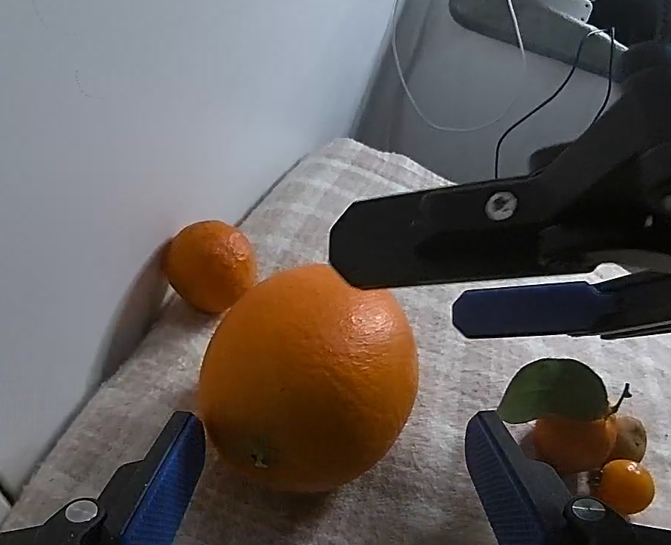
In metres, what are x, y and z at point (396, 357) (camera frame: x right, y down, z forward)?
(0.016, 0.023, 0.120)

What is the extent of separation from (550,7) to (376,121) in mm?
303

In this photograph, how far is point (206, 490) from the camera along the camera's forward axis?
0.126 meters

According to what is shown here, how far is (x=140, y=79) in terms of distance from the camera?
12.0 centimetres

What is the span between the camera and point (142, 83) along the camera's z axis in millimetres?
122

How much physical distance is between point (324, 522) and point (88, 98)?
140 mm

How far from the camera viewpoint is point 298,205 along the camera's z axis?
0.892ft

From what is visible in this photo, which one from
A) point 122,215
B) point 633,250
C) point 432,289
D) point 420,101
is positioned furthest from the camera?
point 420,101

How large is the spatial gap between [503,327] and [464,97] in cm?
50.0

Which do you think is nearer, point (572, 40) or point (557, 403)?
point (557, 403)

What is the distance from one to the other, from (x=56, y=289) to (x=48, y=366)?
2.7 centimetres

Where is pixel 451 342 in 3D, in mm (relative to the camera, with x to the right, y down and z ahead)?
(56, 33, 214)

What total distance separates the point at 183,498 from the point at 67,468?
56 mm

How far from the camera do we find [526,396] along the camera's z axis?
0.163 metres

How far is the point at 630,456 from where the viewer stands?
16.5 centimetres

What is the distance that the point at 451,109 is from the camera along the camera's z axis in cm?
58.9

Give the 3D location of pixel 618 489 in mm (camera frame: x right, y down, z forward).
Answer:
(118, 88, 150)

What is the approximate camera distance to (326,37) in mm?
285

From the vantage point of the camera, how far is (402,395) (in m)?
0.120

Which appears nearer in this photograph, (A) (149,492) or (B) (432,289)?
(A) (149,492)

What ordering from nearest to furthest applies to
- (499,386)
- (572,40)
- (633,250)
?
(633,250), (499,386), (572,40)

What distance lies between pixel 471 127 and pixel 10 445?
61.1cm

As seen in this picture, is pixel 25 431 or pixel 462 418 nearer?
pixel 25 431
